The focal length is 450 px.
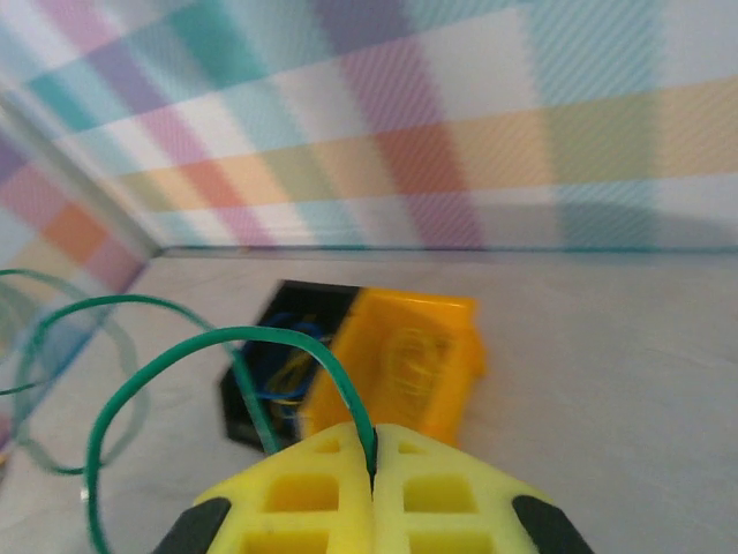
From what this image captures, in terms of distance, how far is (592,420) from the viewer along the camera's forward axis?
37.0 centimetres

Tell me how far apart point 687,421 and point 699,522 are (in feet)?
0.230

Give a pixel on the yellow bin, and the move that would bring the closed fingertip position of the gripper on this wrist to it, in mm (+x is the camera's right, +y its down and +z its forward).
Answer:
[456,359], offset (75, 31, 280)

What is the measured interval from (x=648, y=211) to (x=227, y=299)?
0.555 m

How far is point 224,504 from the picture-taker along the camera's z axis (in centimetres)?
6.2

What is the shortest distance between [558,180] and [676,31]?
15.3cm

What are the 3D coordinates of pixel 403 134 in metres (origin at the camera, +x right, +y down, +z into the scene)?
(0.041, -0.151, 0.474)

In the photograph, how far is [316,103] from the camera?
48.4 centimetres

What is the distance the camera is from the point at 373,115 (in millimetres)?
470

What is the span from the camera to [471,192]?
49.8 centimetres

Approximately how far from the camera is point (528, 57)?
0.364 meters

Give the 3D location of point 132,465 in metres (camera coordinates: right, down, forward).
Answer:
(-0.285, 0.230, 0.554)

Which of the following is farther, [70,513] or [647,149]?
[70,513]

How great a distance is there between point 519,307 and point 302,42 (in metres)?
0.340

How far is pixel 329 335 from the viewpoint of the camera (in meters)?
0.511

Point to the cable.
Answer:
[232,337]

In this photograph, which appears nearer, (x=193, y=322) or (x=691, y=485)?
(x=691, y=485)

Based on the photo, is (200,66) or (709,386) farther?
(200,66)

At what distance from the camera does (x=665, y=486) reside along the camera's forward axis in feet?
1.056
